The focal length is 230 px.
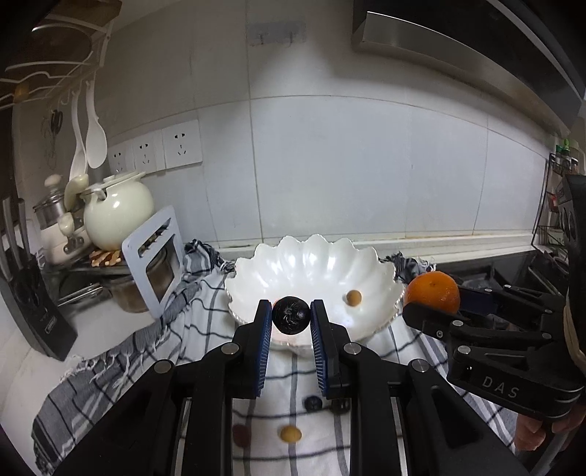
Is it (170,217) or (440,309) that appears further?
(170,217)

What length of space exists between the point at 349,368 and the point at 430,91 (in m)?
0.542

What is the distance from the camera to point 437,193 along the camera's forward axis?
17.52 inches

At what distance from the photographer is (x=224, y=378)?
0.213ft

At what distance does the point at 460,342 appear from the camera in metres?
0.085

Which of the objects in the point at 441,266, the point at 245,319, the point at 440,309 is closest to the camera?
the point at 440,309

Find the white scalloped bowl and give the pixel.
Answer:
(311, 256)

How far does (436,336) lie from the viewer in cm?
10.9

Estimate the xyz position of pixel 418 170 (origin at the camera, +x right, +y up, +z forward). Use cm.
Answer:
(28.5, 17.5, 42.1)

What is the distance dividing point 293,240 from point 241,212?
0.409 feet

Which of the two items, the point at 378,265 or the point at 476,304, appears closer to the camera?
the point at 476,304

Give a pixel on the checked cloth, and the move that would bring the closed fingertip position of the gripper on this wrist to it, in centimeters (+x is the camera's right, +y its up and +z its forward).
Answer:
(205, 315), offset (-15.2, -8.6, 24.3)

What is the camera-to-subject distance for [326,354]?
0.254 ft

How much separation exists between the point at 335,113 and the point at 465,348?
16.72 inches

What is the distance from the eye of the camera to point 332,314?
1.176ft

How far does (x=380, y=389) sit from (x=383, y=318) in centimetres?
26.6

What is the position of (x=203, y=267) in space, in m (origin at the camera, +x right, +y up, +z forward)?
(-0.181, -0.039, 0.447)

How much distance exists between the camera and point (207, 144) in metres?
0.392

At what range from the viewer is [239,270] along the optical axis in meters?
0.386

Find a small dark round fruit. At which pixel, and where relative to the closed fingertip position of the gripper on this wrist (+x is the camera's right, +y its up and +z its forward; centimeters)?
(291, 316), offset (0.1, -0.2, -1.2)
